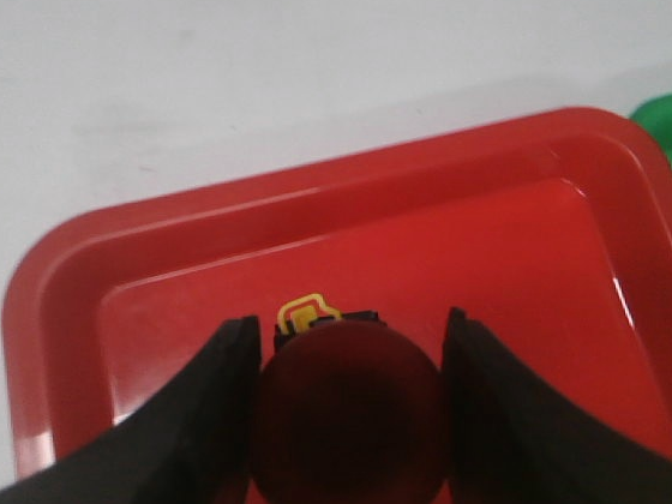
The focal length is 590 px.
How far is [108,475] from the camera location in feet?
0.214

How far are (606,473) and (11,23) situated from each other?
0.276 m

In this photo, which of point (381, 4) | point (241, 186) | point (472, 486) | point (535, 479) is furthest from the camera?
point (381, 4)

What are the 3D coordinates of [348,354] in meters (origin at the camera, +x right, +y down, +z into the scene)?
(0.002, 0.018, 0.102)

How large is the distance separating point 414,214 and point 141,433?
6.99 inches

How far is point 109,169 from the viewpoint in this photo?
0.239 meters

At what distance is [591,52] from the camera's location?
282 millimetres

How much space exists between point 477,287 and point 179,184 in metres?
0.128

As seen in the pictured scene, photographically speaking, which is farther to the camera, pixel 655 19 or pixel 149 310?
pixel 655 19

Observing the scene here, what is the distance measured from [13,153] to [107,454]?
8.10 inches

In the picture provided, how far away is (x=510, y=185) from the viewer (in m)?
0.244

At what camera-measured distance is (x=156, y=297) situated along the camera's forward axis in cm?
23.0

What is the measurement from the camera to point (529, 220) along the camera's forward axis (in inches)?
9.88

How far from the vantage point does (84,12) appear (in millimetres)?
254

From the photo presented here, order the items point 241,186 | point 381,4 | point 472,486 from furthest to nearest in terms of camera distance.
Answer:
point 381,4
point 241,186
point 472,486

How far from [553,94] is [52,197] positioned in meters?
0.222

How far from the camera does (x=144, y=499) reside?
59mm

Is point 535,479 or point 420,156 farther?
point 420,156

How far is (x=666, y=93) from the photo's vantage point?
0.283 meters

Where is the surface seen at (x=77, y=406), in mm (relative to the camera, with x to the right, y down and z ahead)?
(-87, 51, 205)

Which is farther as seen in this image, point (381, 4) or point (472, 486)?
point (381, 4)

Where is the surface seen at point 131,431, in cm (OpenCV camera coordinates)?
(-2.6, 2.2, 7.6)

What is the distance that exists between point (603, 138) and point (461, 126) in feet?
0.191
